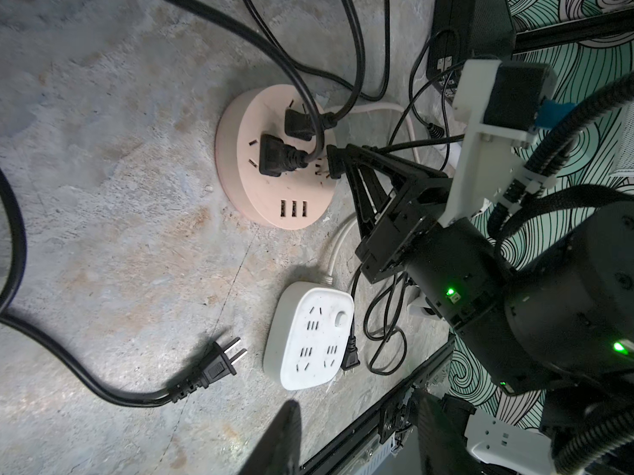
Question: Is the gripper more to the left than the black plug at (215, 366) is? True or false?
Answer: False.

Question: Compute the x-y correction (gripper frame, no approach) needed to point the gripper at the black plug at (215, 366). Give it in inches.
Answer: Left by 4.4 inches, down by 3.6 inches.

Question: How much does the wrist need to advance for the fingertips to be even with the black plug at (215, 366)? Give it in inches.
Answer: Roughly 3.9 inches.

